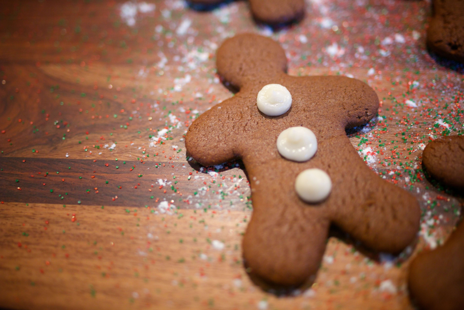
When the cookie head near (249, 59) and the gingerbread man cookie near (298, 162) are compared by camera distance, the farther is the cookie head.
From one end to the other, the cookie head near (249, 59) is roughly 1.2 in.
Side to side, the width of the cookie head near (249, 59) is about 0.8 in.
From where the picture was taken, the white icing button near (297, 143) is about 4.9 in away.
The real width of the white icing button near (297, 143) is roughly 0.6 in.
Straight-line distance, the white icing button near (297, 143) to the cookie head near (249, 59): 1.9 in.
